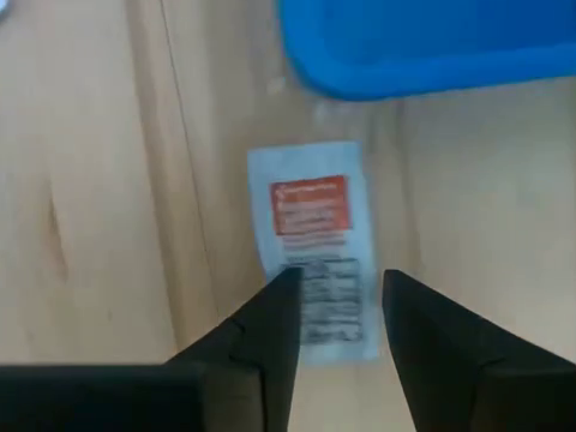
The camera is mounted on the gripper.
is the gripper more than 0.01 m off target relative to the white packet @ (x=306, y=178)?
(1) Yes
(2) No
(1) Yes
Measured perpendicular to the gripper's pointing axis, is the orange label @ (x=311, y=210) at most 0.0085 m away?
(1) No
(2) Yes
(1) No
With a reach of 0.04 m from the fingertips, would the gripper be unable to touch the blue bin @ (x=372, y=48) without moving the arm?
(1) No
(2) Yes
(2) Yes
